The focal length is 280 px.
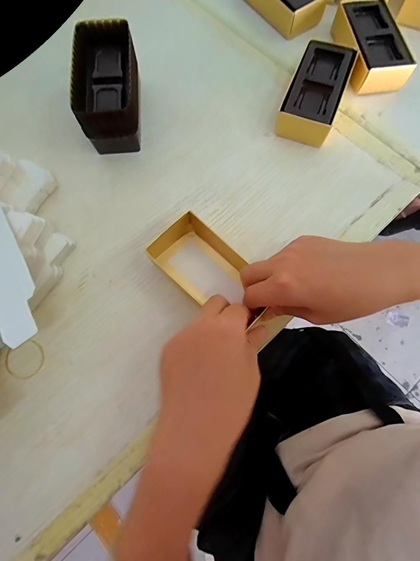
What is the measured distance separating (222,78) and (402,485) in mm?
441

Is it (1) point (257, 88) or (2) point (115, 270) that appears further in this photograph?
(1) point (257, 88)

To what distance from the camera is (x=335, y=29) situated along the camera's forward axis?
1.190 ft

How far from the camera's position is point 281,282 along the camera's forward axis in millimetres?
197

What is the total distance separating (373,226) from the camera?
29.2 cm

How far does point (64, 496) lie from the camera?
230 mm

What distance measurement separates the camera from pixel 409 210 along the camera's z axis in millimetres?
922

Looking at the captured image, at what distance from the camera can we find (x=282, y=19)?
35.3 centimetres

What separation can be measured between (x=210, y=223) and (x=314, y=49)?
0.23m

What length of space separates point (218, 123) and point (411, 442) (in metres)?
0.37

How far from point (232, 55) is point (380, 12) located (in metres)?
0.18

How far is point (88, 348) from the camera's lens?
26.1cm

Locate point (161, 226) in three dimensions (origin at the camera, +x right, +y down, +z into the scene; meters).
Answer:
(-0.050, -0.056, 0.295)

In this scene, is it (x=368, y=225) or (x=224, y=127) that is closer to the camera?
(x=368, y=225)

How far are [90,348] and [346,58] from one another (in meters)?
0.41

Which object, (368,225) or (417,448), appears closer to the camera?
(417,448)

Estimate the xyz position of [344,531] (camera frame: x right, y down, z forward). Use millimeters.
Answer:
(104, 195, 220)

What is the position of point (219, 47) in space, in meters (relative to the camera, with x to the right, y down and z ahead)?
(0.012, -0.297, 0.361)

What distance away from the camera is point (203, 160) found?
0.32 m

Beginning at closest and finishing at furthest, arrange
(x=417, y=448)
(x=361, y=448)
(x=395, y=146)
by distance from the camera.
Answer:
(x=417, y=448) → (x=361, y=448) → (x=395, y=146)

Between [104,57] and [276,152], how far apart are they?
8.33 inches

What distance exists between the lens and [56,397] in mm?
250

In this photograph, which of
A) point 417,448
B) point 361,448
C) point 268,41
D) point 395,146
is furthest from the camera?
point 268,41
